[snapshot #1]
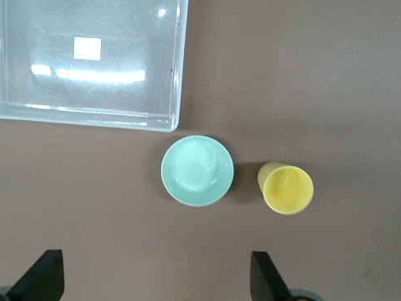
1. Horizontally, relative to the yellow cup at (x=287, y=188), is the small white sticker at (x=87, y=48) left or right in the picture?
Left
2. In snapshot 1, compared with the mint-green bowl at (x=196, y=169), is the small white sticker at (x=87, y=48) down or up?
Up
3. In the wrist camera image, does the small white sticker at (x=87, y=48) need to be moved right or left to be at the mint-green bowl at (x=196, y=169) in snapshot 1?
Right
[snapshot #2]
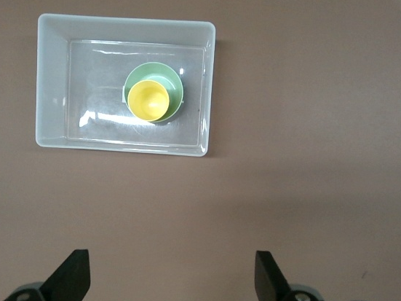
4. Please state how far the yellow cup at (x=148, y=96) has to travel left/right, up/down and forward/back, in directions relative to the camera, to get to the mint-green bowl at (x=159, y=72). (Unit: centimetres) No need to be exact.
1 cm right, then 7 cm up, then 6 cm forward
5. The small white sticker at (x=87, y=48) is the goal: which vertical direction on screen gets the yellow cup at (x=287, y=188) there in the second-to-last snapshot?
Up
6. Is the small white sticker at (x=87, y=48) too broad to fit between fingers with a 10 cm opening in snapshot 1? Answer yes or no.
No
